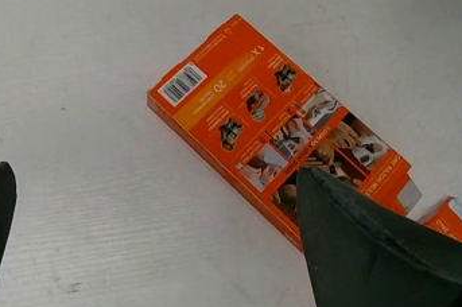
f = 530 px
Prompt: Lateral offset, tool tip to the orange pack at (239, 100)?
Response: 1.9 inches to the right

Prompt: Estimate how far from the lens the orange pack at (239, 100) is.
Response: approx. 15.3 inches

